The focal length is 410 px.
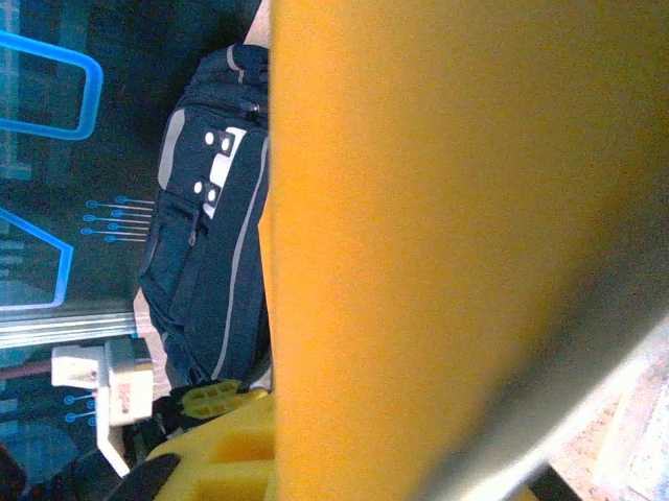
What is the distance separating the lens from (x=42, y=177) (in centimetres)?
57.7

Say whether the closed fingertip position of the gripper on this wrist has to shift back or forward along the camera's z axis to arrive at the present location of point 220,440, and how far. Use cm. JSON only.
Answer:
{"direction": "back", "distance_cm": 2.7}

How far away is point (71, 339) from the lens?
2.957 ft

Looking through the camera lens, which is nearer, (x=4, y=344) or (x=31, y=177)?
(x=31, y=177)

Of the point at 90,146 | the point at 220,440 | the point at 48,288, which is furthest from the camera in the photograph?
the point at 48,288

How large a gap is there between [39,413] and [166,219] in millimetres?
588

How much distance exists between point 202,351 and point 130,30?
365 mm

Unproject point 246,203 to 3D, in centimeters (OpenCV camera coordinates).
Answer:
(-8.1, -4.7, 36.9)

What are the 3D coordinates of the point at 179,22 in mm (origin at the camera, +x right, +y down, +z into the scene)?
(-180, -268, 466)

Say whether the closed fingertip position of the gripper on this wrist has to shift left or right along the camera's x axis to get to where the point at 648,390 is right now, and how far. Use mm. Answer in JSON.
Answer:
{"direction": "right", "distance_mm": 141}

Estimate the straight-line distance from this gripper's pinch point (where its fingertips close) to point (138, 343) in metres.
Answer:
0.210

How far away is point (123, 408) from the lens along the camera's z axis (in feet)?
0.802

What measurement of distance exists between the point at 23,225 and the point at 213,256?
0.441 metres

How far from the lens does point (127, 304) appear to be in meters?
0.946

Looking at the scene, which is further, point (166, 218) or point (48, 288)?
point (48, 288)

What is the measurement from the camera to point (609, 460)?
0.196m

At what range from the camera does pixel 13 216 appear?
618 millimetres

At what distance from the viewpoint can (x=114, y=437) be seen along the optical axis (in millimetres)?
250

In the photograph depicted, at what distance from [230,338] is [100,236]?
0.485m

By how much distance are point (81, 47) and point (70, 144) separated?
5.79 inches

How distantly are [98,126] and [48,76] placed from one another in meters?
0.084

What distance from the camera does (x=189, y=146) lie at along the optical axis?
0.508 metres

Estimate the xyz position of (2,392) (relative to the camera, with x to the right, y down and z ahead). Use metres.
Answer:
(-0.657, 0.273, 0.799)

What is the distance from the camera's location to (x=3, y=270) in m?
0.709

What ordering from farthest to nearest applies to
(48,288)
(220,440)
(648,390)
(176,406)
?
(48,288)
(176,406)
(648,390)
(220,440)

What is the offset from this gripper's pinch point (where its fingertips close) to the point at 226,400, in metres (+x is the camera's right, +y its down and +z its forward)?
(-0.084, 0.075, 0.213)

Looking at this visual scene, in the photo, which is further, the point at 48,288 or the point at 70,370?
the point at 48,288
